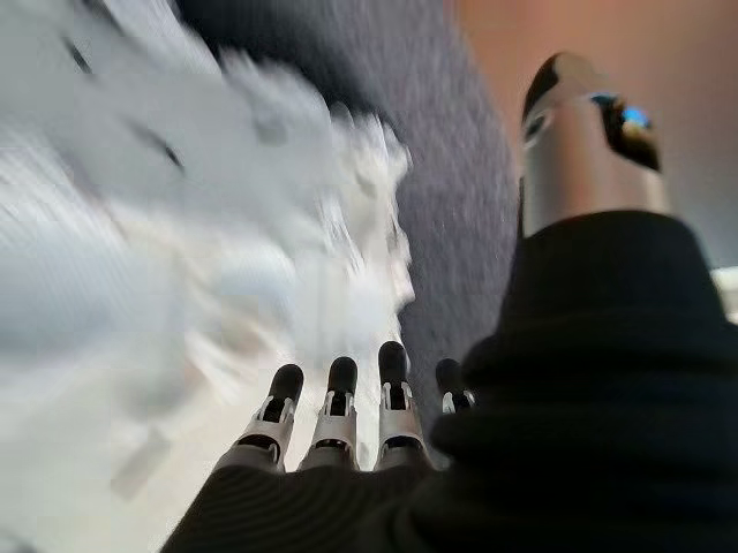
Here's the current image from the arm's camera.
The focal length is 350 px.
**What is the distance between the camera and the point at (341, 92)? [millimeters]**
about 354 mm

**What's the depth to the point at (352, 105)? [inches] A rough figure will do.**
about 14 in

